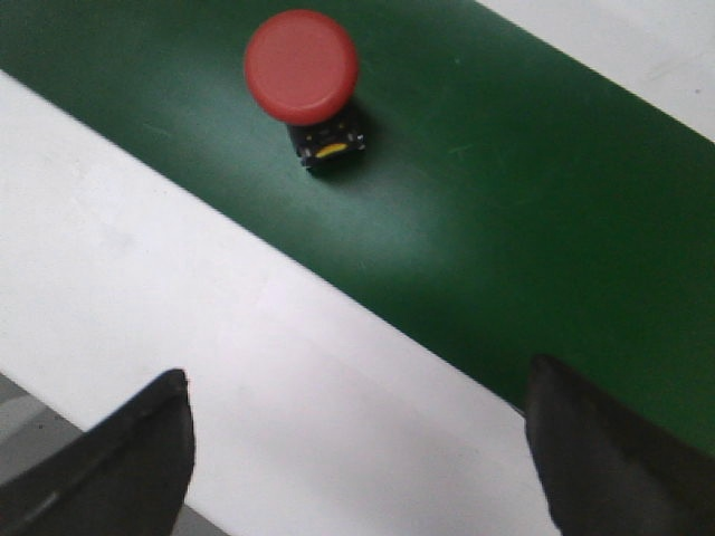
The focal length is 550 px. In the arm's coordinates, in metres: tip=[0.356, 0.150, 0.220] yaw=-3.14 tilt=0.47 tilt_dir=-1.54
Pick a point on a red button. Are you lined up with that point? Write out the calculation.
Red button: pixel (302, 56)
Where the gripper would land: (371, 349)
Error right in the picture: about -0.020 m
Error up in the picture: about 0.104 m
Picture right, in the arm's axes = (cos(yaw), sin(yaw)) = (cos(-3.14), sin(-3.14)) = (-1.000, -0.002)
Picture up, in the arm's axes = (-sin(yaw), cos(yaw)) = (0.002, -1.000)
Move = error right * picture right + error up * picture up = -0.020 * (-1.000, -0.002) + 0.104 * (0.002, -1.000) = (0.020, -0.104) m
Goal = tip + move = (0.356, 0.150) + (0.020, -0.104) = (0.376, 0.046) m
Length of the move = sqrt(0.020^2 + (-0.104)^2) = 0.106 m
Lined up (within 0.02 m)? 0.106 >= 0.02, so no
